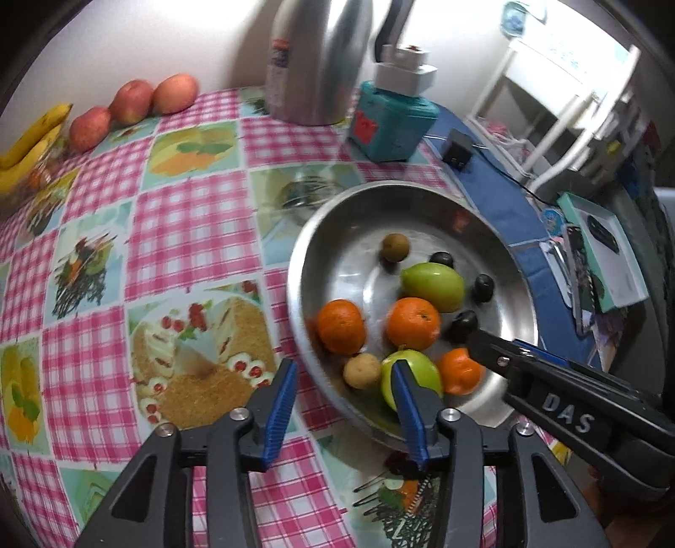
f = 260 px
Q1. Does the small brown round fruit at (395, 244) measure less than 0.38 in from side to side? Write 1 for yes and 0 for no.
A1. 0

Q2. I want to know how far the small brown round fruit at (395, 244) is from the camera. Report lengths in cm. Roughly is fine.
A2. It's 21 cm away.

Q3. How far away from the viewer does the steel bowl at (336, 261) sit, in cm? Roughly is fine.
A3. Depth: 21 cm.

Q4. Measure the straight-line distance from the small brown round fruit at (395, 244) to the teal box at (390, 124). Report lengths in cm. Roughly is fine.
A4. They're about 14 cm apart.

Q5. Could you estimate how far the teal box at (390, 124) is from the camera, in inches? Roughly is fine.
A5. It's roughly 9 in from the lens.

